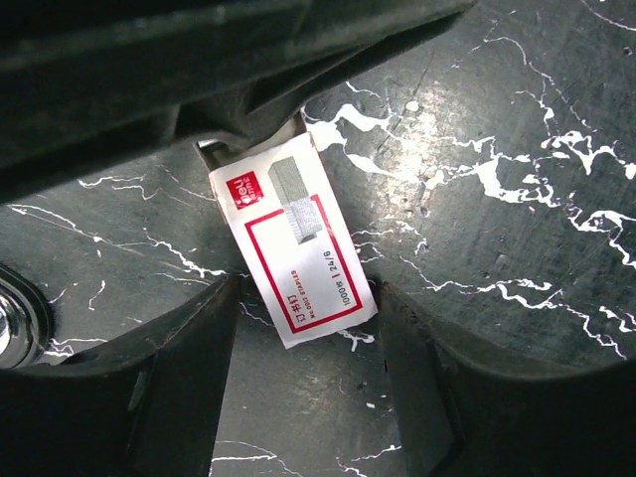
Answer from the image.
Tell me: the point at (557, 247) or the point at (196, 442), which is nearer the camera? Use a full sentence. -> Checking the point at (557, 247) against the point at (196, 442), the one with less depth is the point at (196, 442).
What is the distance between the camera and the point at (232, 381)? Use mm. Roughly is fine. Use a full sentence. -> Relative to the camera, the point at (232, 381) sits at a depth of 159 mm.
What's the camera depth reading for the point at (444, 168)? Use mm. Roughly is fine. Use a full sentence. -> The z-distance from the camera to the point at (444, 168) is 147 mm.
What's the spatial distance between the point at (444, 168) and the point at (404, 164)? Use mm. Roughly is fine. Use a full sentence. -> The actual distance between the point at (444, 168) and the point at (404, 164) is close to 15 mm.
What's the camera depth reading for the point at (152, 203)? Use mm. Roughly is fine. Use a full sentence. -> The picture puts the point at (152, 203) at a depth of 145 mm.
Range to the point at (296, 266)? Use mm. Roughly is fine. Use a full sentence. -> The range from the camera to the point at (296, 266) is 138 mm.
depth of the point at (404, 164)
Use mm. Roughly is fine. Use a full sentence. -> By my estimate, the point at (404, 164) is 146 mm from the camera.
